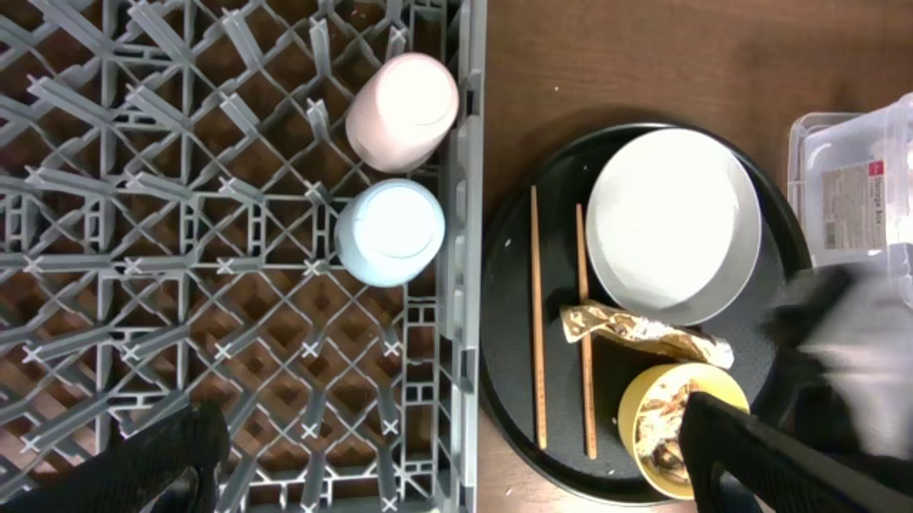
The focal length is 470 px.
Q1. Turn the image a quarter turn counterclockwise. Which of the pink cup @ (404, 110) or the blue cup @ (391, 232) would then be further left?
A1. the pink cup

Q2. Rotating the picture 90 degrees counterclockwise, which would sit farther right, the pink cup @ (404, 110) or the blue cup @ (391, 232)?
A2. the blue cup

